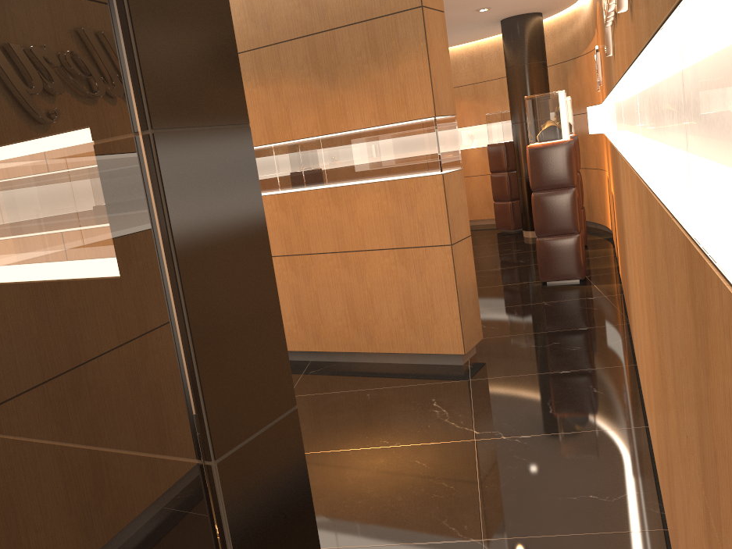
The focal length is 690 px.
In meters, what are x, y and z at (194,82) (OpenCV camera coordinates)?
(-0.46, -0.51, 1.83)

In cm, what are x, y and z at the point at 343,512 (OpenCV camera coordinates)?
(-11, 115, 335)

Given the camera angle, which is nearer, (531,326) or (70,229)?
(70,229)

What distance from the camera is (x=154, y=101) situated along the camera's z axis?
170cm

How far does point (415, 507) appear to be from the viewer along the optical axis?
130 inches

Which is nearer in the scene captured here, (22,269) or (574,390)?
(22,269)

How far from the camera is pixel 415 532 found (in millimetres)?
3087

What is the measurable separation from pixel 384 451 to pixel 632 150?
82.7 inches

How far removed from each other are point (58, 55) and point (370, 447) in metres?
3.05

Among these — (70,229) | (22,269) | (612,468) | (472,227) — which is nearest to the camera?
(22,269)

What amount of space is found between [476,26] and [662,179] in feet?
31.8

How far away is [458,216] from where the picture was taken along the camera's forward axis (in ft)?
16.9

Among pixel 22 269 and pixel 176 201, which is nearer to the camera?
pixel 22 269

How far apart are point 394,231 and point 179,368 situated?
11.7 feet

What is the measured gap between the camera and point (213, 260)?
1870mm

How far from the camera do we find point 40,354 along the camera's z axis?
134cm

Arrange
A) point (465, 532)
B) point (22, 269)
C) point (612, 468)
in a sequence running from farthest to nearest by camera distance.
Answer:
point (612, 468), point (465, 532), point (22, 269)

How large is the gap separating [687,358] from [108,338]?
1.25 metres

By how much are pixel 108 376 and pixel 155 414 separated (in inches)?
7.5

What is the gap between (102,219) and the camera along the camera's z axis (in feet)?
5.06

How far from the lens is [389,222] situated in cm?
522

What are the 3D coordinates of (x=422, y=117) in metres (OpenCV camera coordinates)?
(0.40, -1.11, 4.91)

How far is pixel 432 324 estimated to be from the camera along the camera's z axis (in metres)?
5.24
